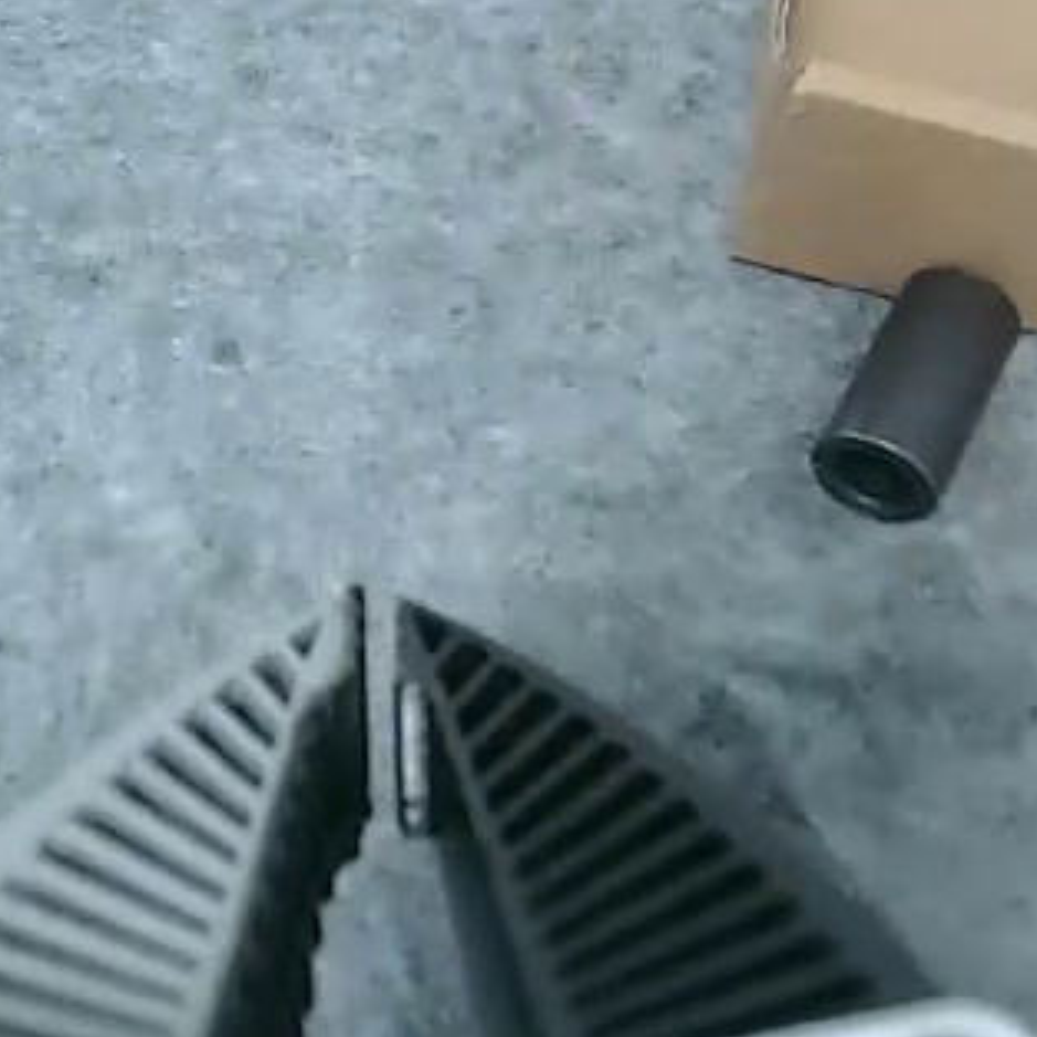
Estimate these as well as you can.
**Question:** Camera distance of the sleeve? Tell me briefly.
**Answer:** Depth: 195 millimeters.

**Question:** Give the true size of the sleeve along its longest axis. Tell me briefly.
**Answer:** 37 millimeters end to end.

**Question:** To grasp the sleeve, what opening width is needed? Tell me briefly.
**Answer:** Approximately 17 millimeters.

